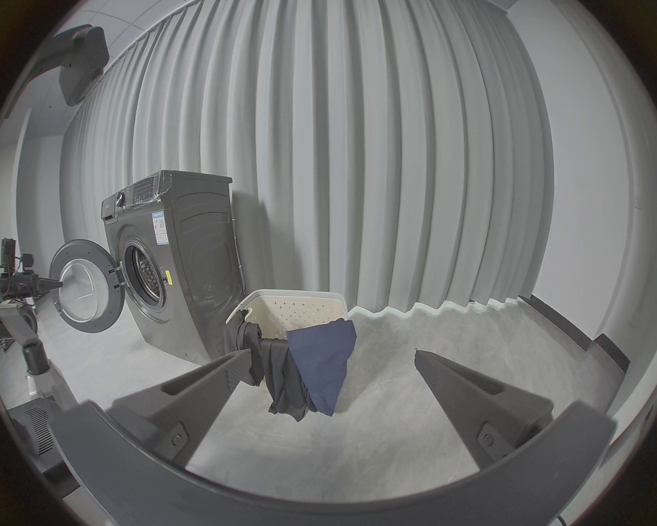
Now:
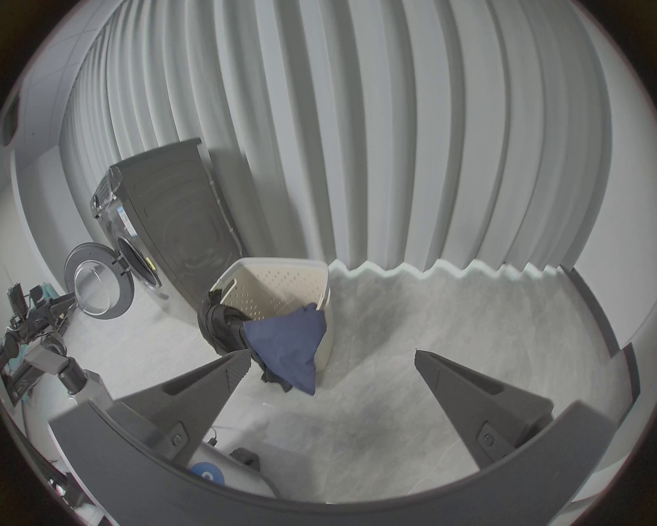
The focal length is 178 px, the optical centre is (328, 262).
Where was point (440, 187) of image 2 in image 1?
[417, 242]
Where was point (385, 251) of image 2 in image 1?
[374, 295]
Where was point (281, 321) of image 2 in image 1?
[322, 329]
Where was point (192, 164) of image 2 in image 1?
[223, 198]
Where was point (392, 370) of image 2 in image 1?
[396, 390]
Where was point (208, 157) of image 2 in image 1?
[231, 197]
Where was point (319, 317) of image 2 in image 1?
[351, 327]
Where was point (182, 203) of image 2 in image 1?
[209, 230]
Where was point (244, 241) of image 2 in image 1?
[246, 283]
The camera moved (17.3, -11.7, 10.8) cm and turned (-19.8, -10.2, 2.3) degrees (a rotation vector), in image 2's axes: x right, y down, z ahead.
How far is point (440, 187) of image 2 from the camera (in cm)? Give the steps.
Same point in image 1: (417, 242)
Lens distortion: too large to triangulate
Estimated depth: about 62.2 cm
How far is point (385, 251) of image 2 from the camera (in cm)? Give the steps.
Same point in image 1: (374, 295)
Lens distortion: small
Without the rotation = (374, 295) rotated by (19.8, 10.2, -2.3) degrees = (410, 230)
Parallax in x = 410 - 385 = 25 px
Pixels from centre = 410 - 328 = 82 px
Depth = (focal length * move right - pixels from centre * move ahead) / parallax = (178 * 17.3 - 82 * 10.8) / 25 = (3079.4 - 885.6) / 25 = 2193.8 / 25 = 87.8 cm
